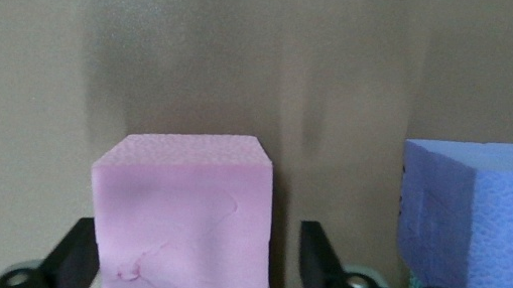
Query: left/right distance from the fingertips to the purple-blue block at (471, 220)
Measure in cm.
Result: I'd say 9.6 cm to the right.
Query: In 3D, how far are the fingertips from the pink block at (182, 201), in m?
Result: Looks like 0.054 m.
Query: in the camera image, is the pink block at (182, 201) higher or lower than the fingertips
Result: The pink block at (182, 201) is higher in the camera image.
